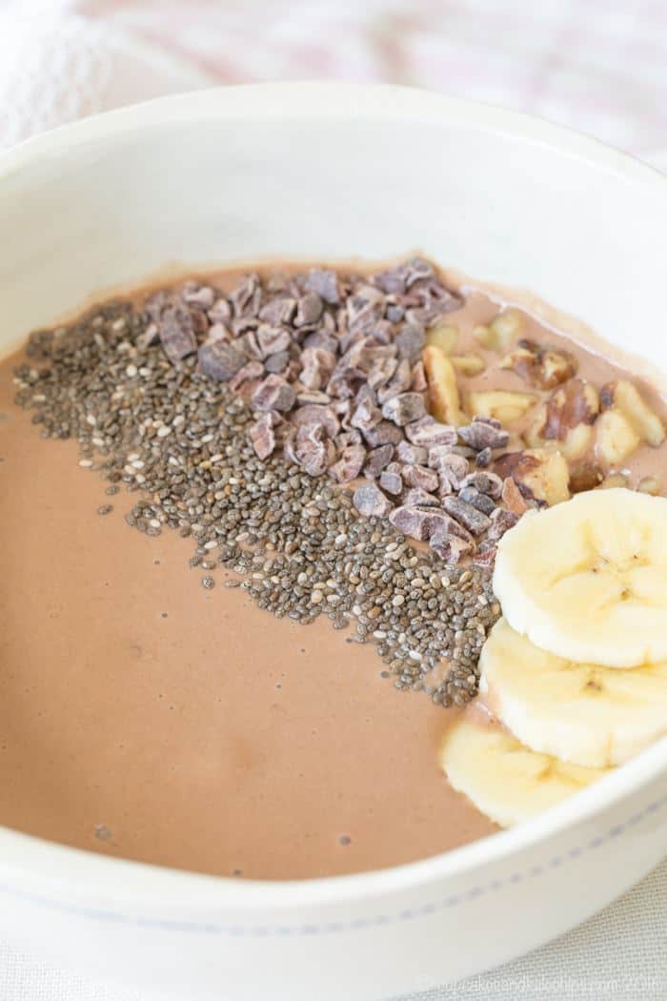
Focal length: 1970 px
<question>Report the depth value at the point at <495, 769>.
A) 0.667 m
B) 0.335 m
C) 0.169 m</question>
<answer>B</answer>
<question>distance from the point at <242, 207> to the banana slice at <506, 772>?
A) 0.038 m
B) 0.019 m
C) 0.160 m
D) 0.079 m</question>
<answer>C</answer>
<question>Tell me if the banana slice at <506, 772> is beyond 0.16 m from the camera.
A) Yes
B) No</question>
<answer>A</answer>
<question>Where along the depth axis is the point at <434, 398>, counting from the camera?
A) 0.233 m
B) 0.405 m
C) 0.134 m
D) 0.077 m</question>
<answer>B</answer>
<question>How far does the point at <242, 207> lie from the point of view of this shot?
A) 0.438 m
B) 0.882 m
C) 0.622 m
D) 1.251 m</question>
<answer>A</answer>
